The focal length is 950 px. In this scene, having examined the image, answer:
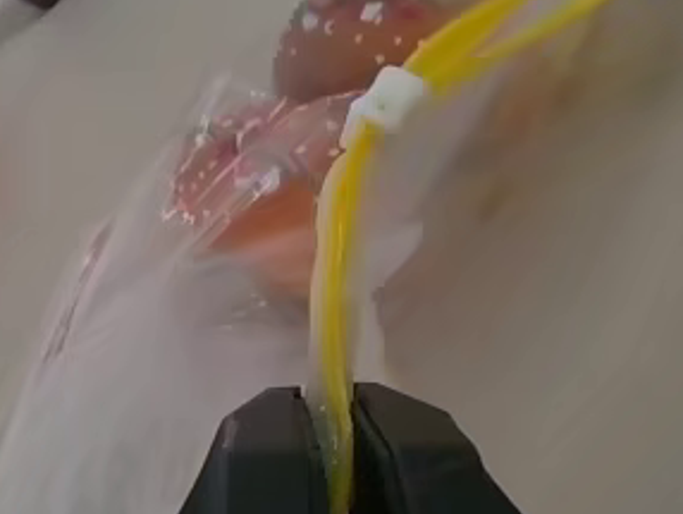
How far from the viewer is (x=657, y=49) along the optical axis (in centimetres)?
22.3

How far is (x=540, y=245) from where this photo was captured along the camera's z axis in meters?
0.206

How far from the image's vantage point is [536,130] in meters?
0.229

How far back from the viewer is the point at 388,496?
74mm

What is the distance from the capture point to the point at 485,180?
0.748 feet

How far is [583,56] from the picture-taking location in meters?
0.236

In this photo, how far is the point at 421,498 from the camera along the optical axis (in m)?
0.073

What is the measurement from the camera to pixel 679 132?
0.667 ft
